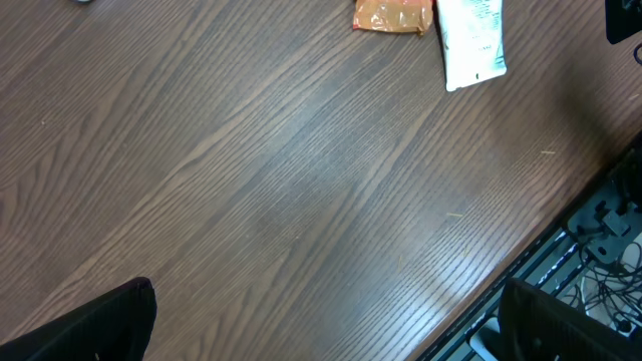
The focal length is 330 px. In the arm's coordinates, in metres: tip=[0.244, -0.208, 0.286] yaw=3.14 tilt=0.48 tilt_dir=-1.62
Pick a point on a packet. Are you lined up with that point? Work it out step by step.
Packet: pixel (382, 15)
Where the gripper would land: (314, 216)
Offset right in the image ≈ 0.076 m
Offset up in the image ≈ 0.233 m
Image right, in the arm's axes = (cos(yaw), sin(yaw)) = (cos(3.14), sin(3.14)) = (-1.000, 0.002)
Image up, in the arm's axes = (-sin(yaw), cos(yaw)) = (-0.002, -1.000)
Move = offset right × image right + offset up × image up = 0.076 × (-1.000, 0.002) + 0.233 × (-0.002, -1.000) = (-0.076, -0.233) m
Target = tip + move = (0.244, -0.208) + (-0.076, -0.233) = (0.168, -0.441) m
Distance to move = √((-0.076)² + (-0.233)²) = 0.245 m
Lined up (within 0.02 m)? 0.245 ≥ 0.02, so no
